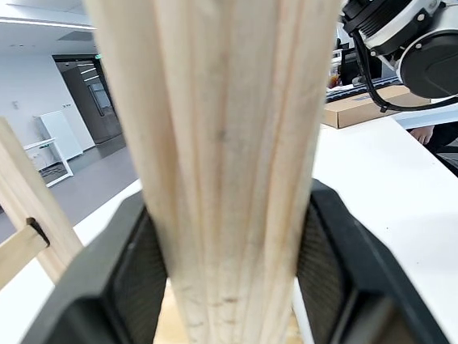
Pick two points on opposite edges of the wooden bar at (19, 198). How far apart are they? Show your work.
True size ≈ 4.5 cm
Edge pixels: (4, 208), (44, 183)
Size in pixels = sqrt((44 - 4)^2 + (208 - 183)^2) = 47 px
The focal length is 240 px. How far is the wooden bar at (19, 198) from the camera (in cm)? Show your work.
Distance = focal length * true size / size in pixels = 240 * 4.5 / 47 = 23.0 cm
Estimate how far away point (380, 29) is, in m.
0.212
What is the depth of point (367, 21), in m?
0.213
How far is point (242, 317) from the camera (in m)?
0.086
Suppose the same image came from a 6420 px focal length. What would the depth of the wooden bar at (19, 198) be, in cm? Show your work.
Distance = focal length * true size / size in pixels = 6420 * 4.5 / 47 = 614.7 cm
